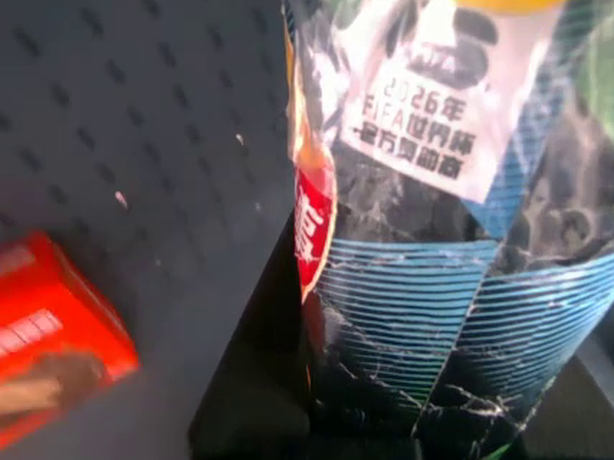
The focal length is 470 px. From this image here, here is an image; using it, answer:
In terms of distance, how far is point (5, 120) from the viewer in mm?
204

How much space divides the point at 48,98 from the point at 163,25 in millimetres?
58

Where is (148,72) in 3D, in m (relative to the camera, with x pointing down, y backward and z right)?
(-0.073, -0.224, -0.072)

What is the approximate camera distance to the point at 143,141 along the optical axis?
247 mm

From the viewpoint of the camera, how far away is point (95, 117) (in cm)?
22.4

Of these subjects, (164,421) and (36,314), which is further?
(164,421)

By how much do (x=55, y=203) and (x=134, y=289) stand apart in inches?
3.50

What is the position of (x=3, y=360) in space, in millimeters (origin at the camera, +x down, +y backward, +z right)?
(63, -236, -146)

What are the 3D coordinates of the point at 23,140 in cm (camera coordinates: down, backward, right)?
(-3.9, -21.3, -12.2)

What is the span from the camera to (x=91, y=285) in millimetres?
284

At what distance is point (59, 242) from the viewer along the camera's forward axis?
25.9 cm

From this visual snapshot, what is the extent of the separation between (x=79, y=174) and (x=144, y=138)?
0.04 metres

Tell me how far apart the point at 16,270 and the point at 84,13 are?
0.404 ft

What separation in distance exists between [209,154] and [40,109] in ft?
0.29

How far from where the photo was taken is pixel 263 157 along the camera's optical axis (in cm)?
30.1

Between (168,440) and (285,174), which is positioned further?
(285,174)

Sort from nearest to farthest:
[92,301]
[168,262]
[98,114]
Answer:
[98,114] → [92,301] → [168,262]

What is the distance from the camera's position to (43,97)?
20.6 cm

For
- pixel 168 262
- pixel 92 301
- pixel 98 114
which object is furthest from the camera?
pixel 168 262

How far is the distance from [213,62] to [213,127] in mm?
38

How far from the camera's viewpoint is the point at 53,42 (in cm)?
19.4

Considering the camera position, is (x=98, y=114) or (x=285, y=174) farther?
(x=285, y=174)

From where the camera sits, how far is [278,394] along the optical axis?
0.238 ft
